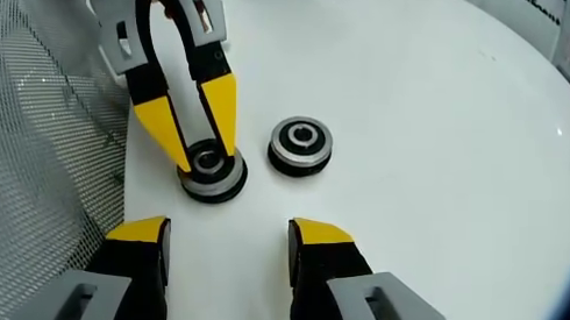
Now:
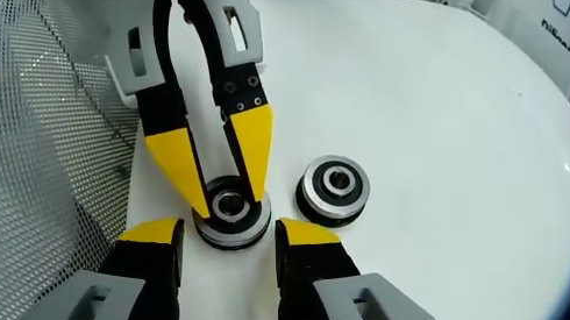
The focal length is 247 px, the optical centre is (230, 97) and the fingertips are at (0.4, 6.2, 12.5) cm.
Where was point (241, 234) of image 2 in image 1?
[218, 184]
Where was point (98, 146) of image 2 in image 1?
[93, 149]
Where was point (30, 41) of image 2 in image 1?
[24, 53]
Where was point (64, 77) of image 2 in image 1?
[57, 85]
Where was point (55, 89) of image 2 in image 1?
[49, 96]
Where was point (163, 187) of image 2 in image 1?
[151, 156]
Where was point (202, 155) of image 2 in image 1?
[183, 122]
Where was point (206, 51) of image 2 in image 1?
[182, 37]
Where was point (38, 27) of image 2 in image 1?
[31, 41]
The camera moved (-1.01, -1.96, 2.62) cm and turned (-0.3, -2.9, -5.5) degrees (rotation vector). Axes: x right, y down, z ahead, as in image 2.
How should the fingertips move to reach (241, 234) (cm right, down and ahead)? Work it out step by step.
Match in image 1: (218, 184)
Lens distortion: too large to triangulate
Depth by eye ≈ 10.9 cm
Right of the camera ≈ 0.6 cm
Down from the camera ≈ 6.8 cm
From the fingertips = (right, down, depth) - fingertips = (0.6, 6.8, 10.9) - (0.4, 6.2, 12.5) = (0.2, 0.6, -1.6) cm
Between the fingers? yes
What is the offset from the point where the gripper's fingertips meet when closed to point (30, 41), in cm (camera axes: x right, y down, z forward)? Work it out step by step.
Match in image 1: (24, 53)
Lens distortion: too large to triangulate
Depth by eye ≈ 14.2 cm
Right of the camera ≈ -15.6 cm
Down from the camera ≈ -4.4 cm
From the fingertips = (right, down, depth) - fingertips = (-15.6, -4.4, 14.2) - (0.4, 6.2, 12.5) = (-16.0, -10.6, 1.7) cm
Between the fingers? no
